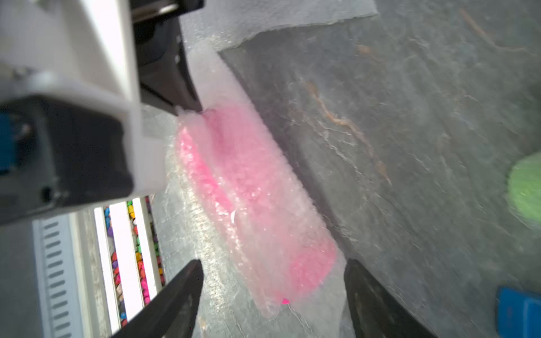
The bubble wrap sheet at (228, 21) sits 31.8 cm from the gripper's fingertips.
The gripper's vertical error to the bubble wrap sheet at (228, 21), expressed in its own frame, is 13.9 cm up.
